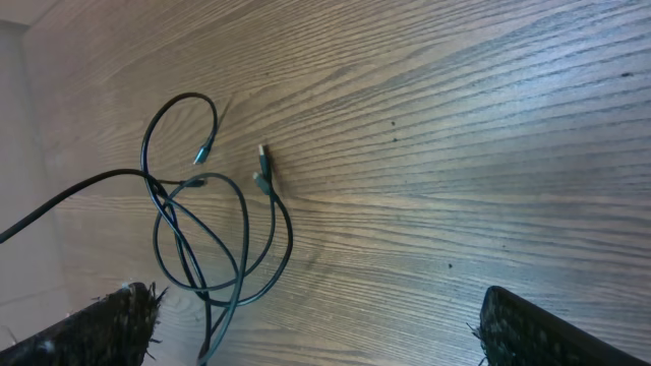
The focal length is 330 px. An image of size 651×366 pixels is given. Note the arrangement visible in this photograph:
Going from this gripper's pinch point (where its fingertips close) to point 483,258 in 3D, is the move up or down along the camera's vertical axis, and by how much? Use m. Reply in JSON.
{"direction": "down", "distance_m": 0.026}

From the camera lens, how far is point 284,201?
367 millimetres

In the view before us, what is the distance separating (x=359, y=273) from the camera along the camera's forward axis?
1.066 ft

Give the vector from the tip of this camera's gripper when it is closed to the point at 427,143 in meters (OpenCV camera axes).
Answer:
(0.086, -0.065, 0.175)

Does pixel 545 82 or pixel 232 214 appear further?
pixel 232 214

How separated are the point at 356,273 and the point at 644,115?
24.4cm

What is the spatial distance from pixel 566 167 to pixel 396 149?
0.397 feet

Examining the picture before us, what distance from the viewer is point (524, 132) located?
0.230 metres

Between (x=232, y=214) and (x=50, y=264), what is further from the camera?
(x=50, y=264)

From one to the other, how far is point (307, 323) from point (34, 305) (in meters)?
0.783

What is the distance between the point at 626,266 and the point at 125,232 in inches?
26.55

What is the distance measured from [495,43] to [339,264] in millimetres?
236

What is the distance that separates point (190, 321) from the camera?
51.6cm

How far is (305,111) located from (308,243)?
0.458ft

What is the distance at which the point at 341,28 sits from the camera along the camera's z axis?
298 mm

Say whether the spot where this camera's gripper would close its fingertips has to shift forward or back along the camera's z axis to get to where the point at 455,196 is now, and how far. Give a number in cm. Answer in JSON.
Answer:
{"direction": "forward", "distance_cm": 16.9}

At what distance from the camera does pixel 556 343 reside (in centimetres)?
6.7

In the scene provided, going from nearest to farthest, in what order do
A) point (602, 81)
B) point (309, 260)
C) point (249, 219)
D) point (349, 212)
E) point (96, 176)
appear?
point (602, 81)
point (349, 212)
point (309, 260)
point (249, 219)
point (96, 176)

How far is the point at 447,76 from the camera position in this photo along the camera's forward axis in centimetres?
25.4

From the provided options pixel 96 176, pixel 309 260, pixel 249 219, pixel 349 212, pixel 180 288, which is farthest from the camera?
pixel 96 176

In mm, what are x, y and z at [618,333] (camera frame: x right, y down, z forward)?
(196, 101, 217)

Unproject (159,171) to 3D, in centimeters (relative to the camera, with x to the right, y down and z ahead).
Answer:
(-25.0, -1.5, 50.2)

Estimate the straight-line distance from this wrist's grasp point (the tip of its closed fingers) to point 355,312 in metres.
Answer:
0.261

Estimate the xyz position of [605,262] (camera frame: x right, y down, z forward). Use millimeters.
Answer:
(187, 54, 215)

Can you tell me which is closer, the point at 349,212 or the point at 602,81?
the point at 602,81

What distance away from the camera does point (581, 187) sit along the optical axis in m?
0.217

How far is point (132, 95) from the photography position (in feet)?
1.690
